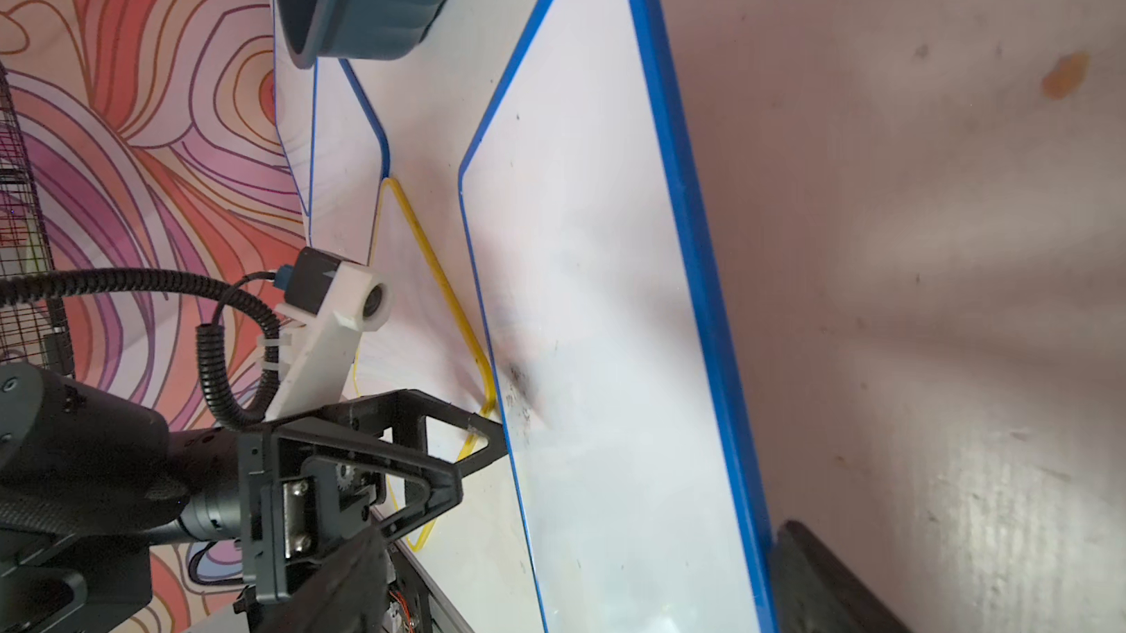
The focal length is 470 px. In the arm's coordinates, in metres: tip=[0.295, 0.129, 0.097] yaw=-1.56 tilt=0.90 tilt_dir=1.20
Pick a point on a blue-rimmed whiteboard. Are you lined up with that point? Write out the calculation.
Blue-rimmed whiteboard: at (607, 331)
Spot straight below the gripper: (796, 423)
Error right in the picture ≈ -0.043 m
Error up in the picture ≈ 0.027 m
Picture right, in the arm's axes = (cos(yaw), sin(yaw)) = (cos(-1.56), sin(-1.56)) = (0.011, -1.000)
Picture up, in the arm's axes = (-sin(yaw), cos(yaw)) = (1.000, 0.011)
Move = error right × picture right + error up × picture up = -0.043 × (0.011, -1.000) + 0.027 × (1.000, 0.011) = (0.027, 0.043) m
New position = tip + move = (0.295, 0.129) + (0.027, 0.043) = (0.322, 0.172) m
Distance to move = √(0.027² + 0.043²) = 0.051 m
Lined up (within 0.02 m)? 0.051 ≥ 0.02, so no
